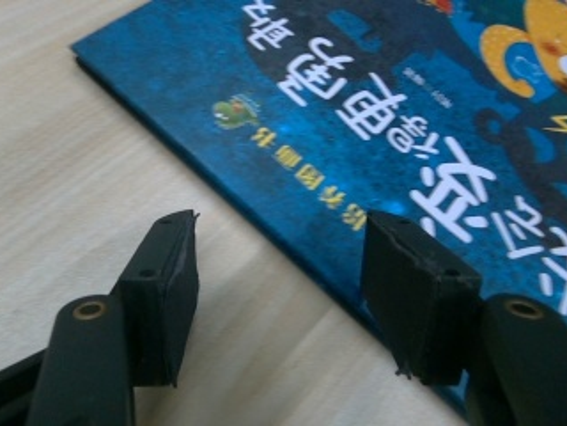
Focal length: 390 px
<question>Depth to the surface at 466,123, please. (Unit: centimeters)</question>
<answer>17.6 cm</answer>
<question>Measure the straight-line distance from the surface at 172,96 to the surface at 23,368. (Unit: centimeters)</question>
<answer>10.4 cm</answer>
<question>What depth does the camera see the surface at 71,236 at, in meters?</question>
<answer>0.115 m</answer>
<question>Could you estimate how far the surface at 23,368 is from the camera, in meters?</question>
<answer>0.060 m</answer>
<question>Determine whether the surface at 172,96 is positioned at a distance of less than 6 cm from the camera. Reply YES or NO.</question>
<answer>NO</answer>
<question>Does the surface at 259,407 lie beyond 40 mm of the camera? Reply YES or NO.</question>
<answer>YES</answer>
